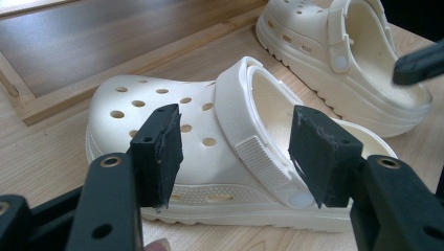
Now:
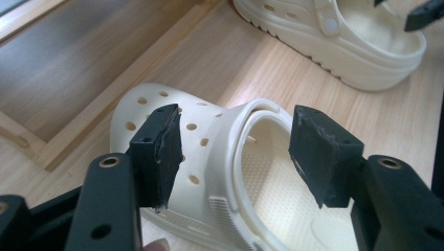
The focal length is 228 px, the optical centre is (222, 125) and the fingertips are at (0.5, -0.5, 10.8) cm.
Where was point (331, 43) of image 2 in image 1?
[338, 80]
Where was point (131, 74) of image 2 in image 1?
[141, 62]
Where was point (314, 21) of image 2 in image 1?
[326, 56]
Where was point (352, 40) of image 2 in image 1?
[358, 80]
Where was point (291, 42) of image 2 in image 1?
[301, 74]
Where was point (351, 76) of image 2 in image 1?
[352, 117]
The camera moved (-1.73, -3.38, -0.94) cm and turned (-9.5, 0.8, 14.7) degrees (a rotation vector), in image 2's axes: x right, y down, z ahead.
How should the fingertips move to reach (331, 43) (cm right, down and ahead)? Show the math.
Same point in image 1: (338, 80)
Lens distortion: small
Corrected for the turn = (338, 80) rotated by (9.5, -0.8, -14.7) degrees = (320, 10)
Shift in y = 10 − 43 = -33 px
Pixels from centre = 10 − 125 = -115 px
Depth = (focal length × move down − pixels from centre × move ahead) / shift = (228 × (-3.38) − (-115) × (-0.94)) / (-33) = (-770.64 − 108.1) / (-33) = -878.74 / (-33) = 26.6 cm
Right of the camera ≈ 12.9 cm
Down from the camera ≈ -9.7 cm
Offset = (right, down, depth) − fingertips = (12.9, -9.7, 26.6) − (0.5, -0.5, 10.8) = (12.4, -9.2, 15.8) cm
Would closing now pinch that exact spot? no
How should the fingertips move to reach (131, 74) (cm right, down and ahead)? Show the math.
Same point in image 1: (141, 62)
Lens distortion: small
Corrected for the turn = (141, 62) rotated by (9.5, -0.8, -14.7) degrees = (114, 44)
Shift in y = 44 − 74 = -30 px
Pixels from centre = 44 − 125 = -81 px
Depth = (focal length × move down − pixels from centre × move ahead) / shift = (228 × (-3.38) − (-81) × (-0.94)) / (-30) = (-770.64 − 76.14) / (-30) = -846.78 / (-30) = 28.2 cm
Right of the camera = (x − centre x) × depth / focal length = (131 − 222) × 28.2 / 228 = -11.3 cm
Down from the camera = (y − centre y) × depth / focal length = (74 − 125) × 28.2 / 228 = -6.3 cm
Offset = (right, down, depth) − fingertips = (-11.3, -6.3, 28.2) − (0.5, -0.5, 10.8) = (-11.8, -5.8, 17.4) cm
Would closing now pinch that exact spot? no
